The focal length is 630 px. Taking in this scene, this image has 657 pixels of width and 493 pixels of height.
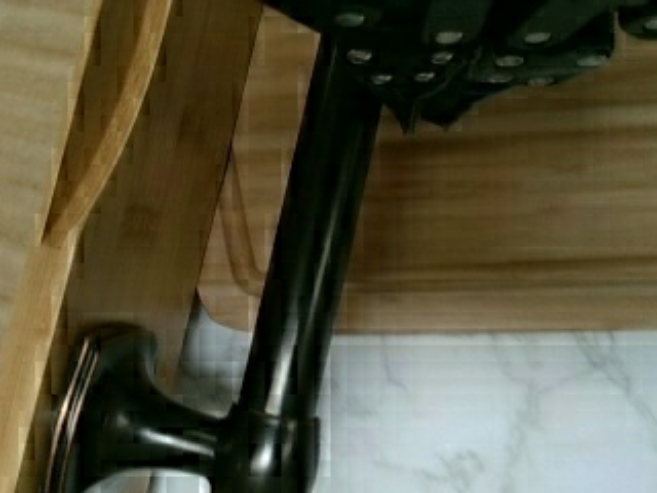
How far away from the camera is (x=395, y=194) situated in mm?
237

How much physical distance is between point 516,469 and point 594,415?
3.3 cm

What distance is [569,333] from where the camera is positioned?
23.3 cm

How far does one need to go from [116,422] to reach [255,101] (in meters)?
0.134

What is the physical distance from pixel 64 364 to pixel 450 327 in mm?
131

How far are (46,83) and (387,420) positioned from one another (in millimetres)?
189

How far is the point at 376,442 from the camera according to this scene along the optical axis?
23.8 centimetres

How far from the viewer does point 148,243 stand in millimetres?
194

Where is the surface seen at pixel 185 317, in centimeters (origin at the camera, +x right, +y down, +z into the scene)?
(-5.3, 2.6, 23.5)

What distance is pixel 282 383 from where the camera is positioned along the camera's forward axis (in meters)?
0.158

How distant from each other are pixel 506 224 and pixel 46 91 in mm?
187

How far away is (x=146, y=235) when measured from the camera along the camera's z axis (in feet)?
0.626

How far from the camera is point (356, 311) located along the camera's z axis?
0.235 meters

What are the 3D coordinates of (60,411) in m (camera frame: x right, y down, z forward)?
(-0.068, 0.042, 0.160)

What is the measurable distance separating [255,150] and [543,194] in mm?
107

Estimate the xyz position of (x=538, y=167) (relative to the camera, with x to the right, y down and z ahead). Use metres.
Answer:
(0.075, -0.028, 0.231)

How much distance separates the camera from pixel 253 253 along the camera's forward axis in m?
0.241

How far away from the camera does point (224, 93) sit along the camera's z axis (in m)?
0.228
